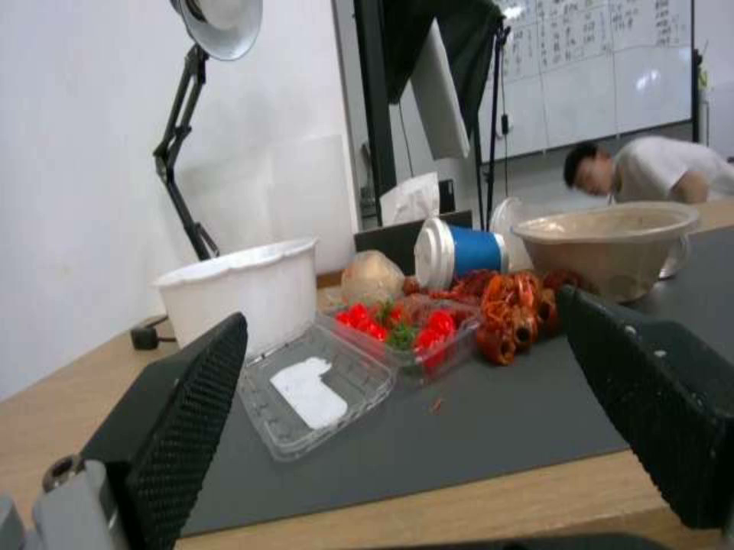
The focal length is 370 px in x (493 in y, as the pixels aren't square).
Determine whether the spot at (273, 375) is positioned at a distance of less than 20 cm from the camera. no
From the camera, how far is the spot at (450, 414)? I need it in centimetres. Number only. 27.5
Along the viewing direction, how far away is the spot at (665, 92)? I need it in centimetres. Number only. 249.8
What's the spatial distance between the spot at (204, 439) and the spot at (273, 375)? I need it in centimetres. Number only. 31.2
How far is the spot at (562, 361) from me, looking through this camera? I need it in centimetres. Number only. 31.2
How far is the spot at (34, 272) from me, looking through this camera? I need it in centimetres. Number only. 82.4
